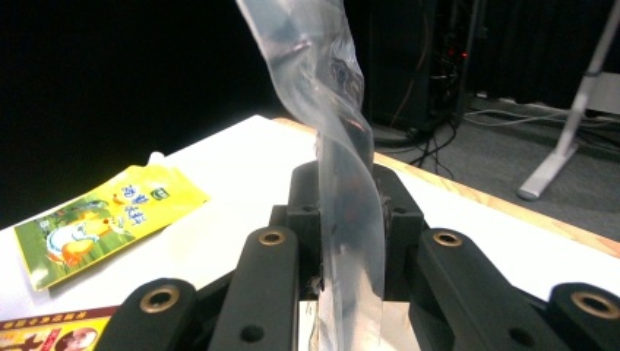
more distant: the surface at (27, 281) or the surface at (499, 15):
surface at (499, 15)
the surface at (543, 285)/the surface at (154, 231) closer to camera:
surface at (543, 285)
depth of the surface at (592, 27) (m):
1.48
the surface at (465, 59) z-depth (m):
1.34
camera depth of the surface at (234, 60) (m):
1.32
